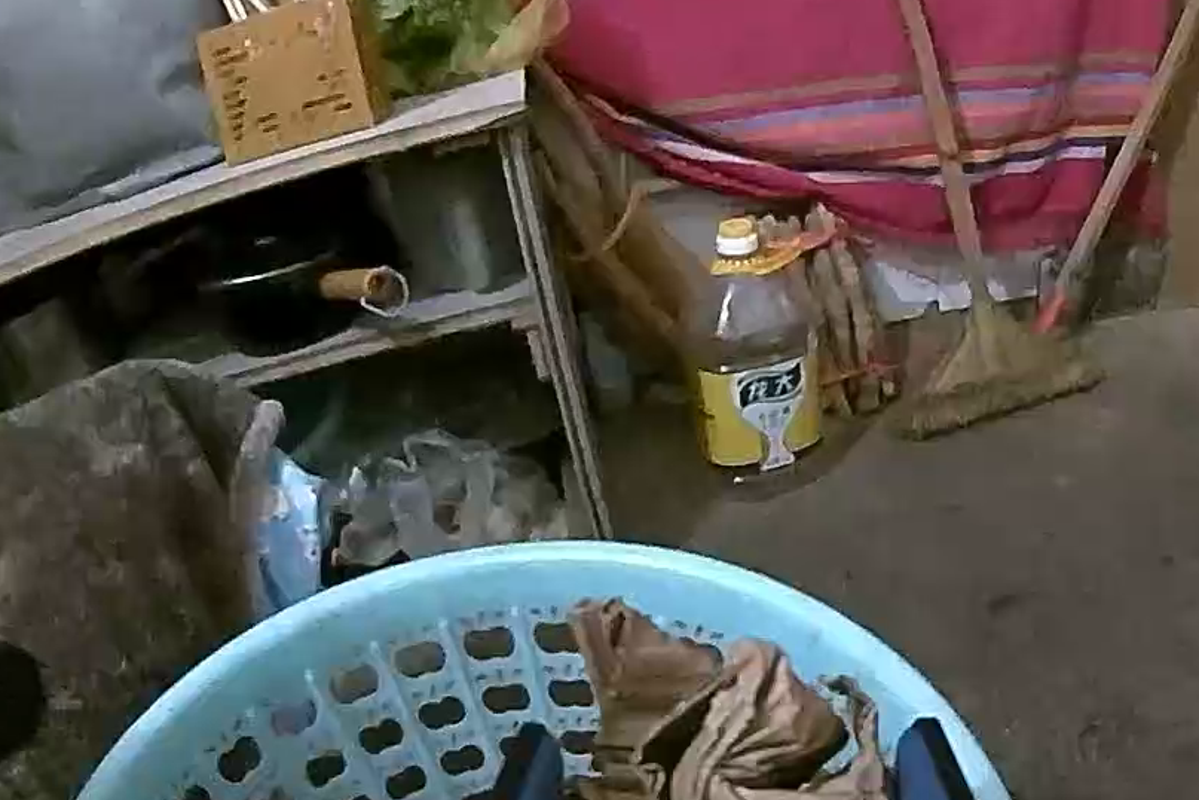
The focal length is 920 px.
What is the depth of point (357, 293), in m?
0.689
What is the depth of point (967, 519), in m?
1.064
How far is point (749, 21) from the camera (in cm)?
108.8
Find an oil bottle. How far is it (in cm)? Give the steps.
Location: (758, 368)
Endpoints: (742, 216), (764, 479)
Apparent size = sqrt((764 - 742)^2 + (479 - 216)^2) = 264 px
Physical size: about 31.7 cm
Depth = focal length * physical size / apparent size = 920 * 31.7 / 264 = 110.5 cm
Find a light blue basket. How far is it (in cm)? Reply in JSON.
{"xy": [287, 763], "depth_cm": 26.2}
